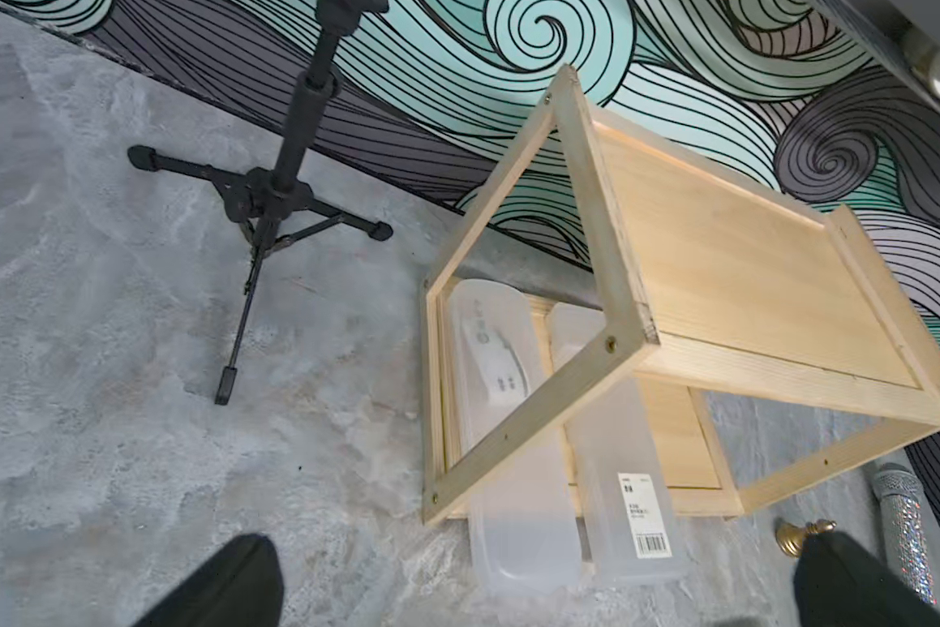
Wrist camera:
Question: if the hand moves 48 centimetres straight ahead, does it still fall short of the black stand @ (265, 195)
Answer: Nope.

Question: Which side would I find the black stand @ (265, 195) on relative to my fingers, left or right?
Answer: Left.

